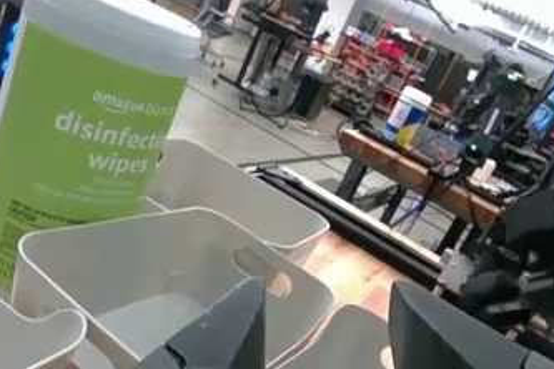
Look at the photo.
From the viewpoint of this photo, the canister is 313 mm away.
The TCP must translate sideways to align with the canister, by 124 mm left.
